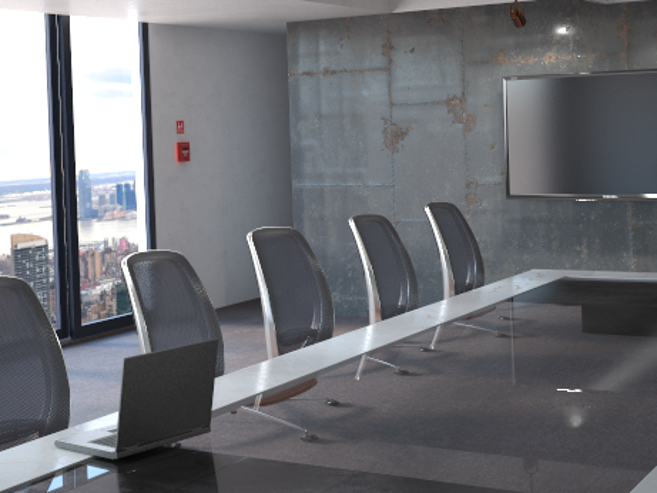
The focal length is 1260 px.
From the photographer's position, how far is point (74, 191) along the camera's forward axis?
9.74 metres

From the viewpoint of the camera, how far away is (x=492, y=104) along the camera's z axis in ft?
33.2

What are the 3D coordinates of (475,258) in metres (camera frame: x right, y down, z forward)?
(0.84, 0.06, 7.44)

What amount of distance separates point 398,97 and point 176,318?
19.7ft

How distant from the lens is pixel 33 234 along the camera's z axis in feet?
30.9

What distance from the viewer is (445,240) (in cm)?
714

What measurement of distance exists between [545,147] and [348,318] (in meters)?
2.23

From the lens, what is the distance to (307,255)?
19.5 ft

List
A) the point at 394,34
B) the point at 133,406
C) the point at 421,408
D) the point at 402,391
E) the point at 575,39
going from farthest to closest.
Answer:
the point at 394,34, the point at 575,39, the point at 402,391, the point at 421,408, the point at 133,406

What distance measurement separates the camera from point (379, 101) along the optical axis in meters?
10.6

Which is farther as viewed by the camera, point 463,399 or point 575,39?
point 575,39

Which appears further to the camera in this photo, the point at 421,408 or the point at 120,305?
the point at 120,305

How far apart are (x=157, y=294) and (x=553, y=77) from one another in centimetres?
571

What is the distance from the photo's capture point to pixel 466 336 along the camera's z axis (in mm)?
5251

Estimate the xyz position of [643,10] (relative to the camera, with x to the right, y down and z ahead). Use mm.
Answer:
(2320, -1750, 9504)

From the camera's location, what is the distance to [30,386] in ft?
13.4

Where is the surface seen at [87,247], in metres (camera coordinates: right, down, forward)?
(-1.91, 0.01, 9.92)

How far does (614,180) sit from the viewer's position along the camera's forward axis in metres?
9.61

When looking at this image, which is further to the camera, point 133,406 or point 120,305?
point 120,305

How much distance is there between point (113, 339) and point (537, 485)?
7161 millimetres

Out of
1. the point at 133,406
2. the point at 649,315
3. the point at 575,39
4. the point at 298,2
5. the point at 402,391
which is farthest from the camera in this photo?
the point at 575,39

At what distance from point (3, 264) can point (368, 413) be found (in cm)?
581

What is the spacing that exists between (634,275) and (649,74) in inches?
110
